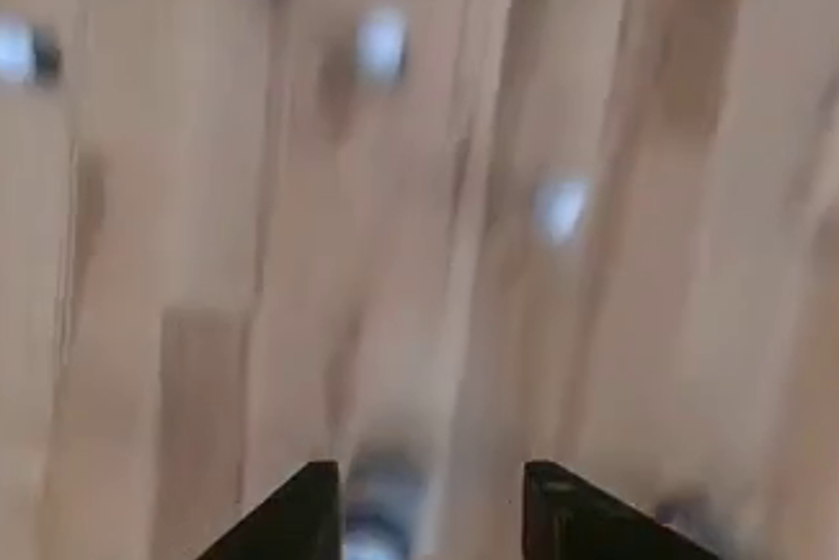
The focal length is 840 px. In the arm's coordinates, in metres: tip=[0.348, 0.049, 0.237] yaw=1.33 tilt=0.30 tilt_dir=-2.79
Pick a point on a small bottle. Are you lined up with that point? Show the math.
Small bottle: pixel (383, 550)
Where the gripper would land: (485, 329)
Offset right in the image: about -0.031 m
Offset up in the image: about -0.068 m
Image right, in the arm's axes = (cos(yaw), sin(yaw)) = (cos(1.33), sin(1.33)) = (0.238, 0.971)
Image up, in the arm's axes = (-sin(yaw), cos(yaw)) = (-0.971, 0.238)
Move = offset right * image right + offset up * image up = -0.031 * (0.238, 0.971) + (-0.068) * (-0.971, 0.238) = (0.059, -0.046) m
Goal = tip + move = (0.348, 0.049) + (0.059, -0.046) = (0.407, 0.003) m
Distance to move = sqrt(0.059^2 + (-0.046)^2) = 0.075 m
Lined up (within 0.02 m)? 0.075 >= 0.02, so no
